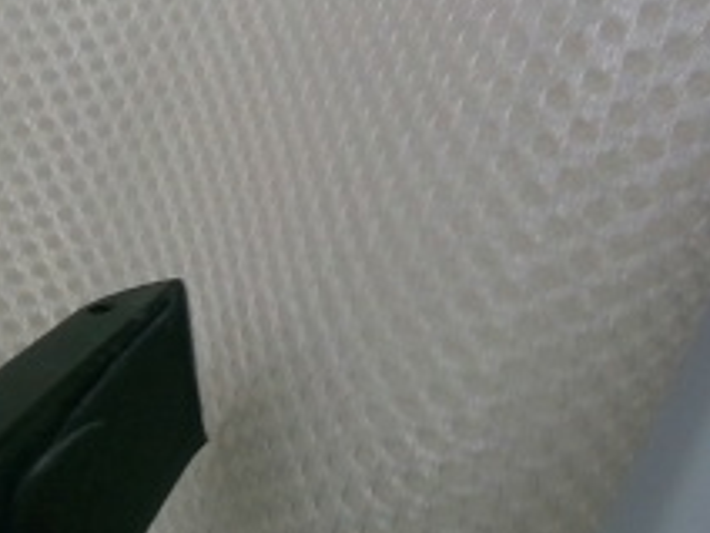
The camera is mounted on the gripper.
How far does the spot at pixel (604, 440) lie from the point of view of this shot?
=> 11.0 cm.
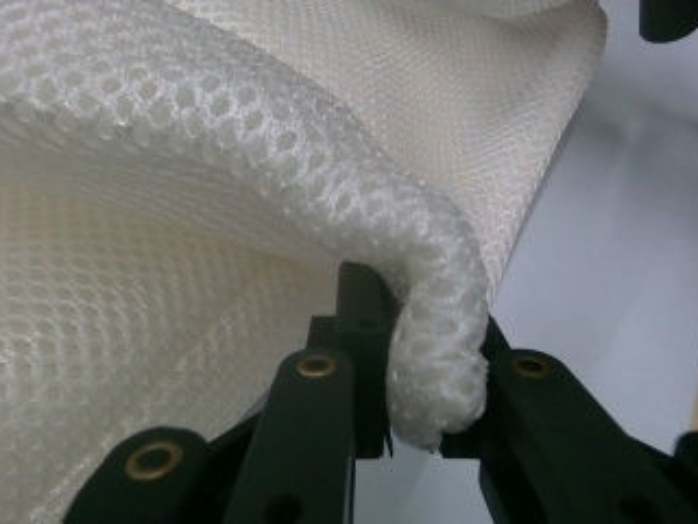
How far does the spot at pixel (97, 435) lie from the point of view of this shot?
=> 10.1 cm.
